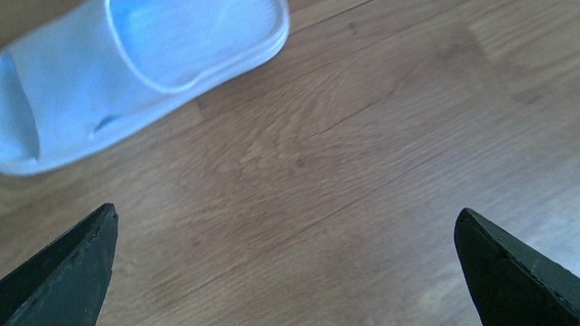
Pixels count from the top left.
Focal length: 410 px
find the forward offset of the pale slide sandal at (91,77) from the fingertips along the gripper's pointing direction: approx. 6.7 inches
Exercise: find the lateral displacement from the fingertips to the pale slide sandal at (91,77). 4.5 inches to the left
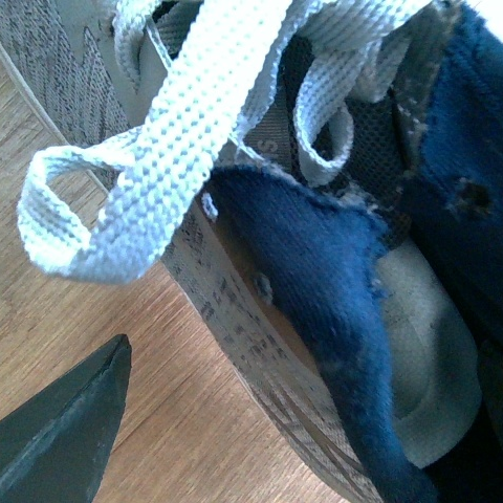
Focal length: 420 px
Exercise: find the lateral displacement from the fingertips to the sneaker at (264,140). 0.3 inches to the left
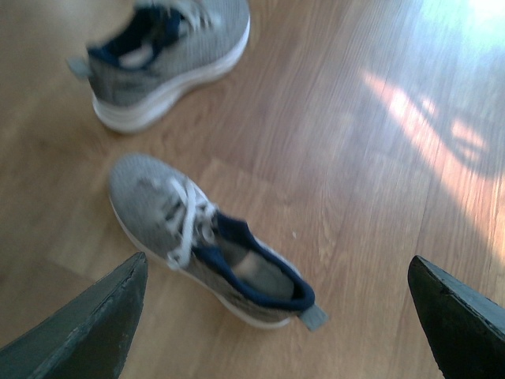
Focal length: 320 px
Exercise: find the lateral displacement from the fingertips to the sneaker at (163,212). 3.8 inches to the left
